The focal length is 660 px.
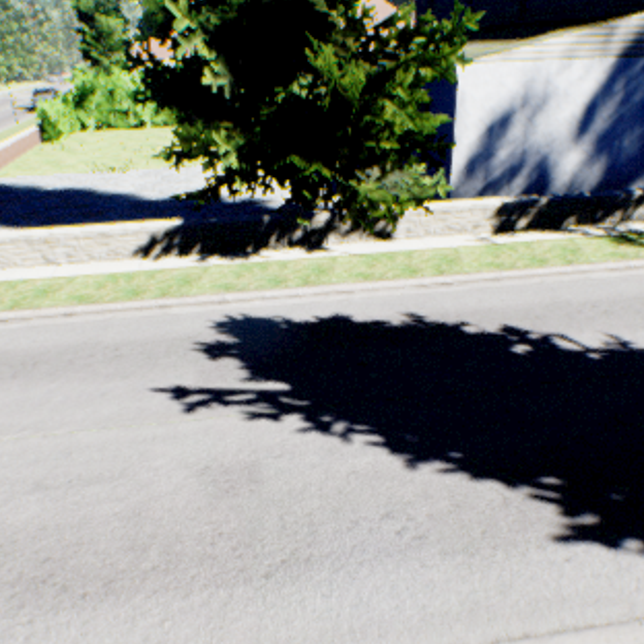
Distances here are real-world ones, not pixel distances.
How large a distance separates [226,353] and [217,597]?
5145mm

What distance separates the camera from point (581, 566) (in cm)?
559

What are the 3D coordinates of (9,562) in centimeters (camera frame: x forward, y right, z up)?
(572, -287, -222)

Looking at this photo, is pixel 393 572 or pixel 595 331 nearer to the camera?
pixel 393 572

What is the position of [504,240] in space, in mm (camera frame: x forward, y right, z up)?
(15422, 4096, 1694)

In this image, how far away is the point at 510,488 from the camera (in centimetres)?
669

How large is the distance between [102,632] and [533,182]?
1770 cm

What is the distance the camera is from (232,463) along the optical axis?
7.21 meters

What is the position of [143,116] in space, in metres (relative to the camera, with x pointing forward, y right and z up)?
(41.25, -10.61, 11.75)

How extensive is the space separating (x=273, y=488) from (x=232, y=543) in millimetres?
945

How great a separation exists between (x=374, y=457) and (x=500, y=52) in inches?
566

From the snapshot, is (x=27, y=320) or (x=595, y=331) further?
(x=27, y=320)

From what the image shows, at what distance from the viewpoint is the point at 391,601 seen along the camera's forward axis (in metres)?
5.22

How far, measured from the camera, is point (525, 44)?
18.7m

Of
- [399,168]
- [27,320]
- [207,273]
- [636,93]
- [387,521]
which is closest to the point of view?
[387,521]

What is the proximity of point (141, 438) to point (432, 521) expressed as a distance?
3.63m

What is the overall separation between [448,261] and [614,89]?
879 centimetres

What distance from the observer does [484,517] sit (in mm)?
6253

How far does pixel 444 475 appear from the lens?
6915 millimetres

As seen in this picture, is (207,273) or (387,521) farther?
(207,273)

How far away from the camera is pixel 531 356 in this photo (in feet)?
32.0

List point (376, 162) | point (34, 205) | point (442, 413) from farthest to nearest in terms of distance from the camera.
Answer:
point (34, 205), point (376, 162), point (442, 413)

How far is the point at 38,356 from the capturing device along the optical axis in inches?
400
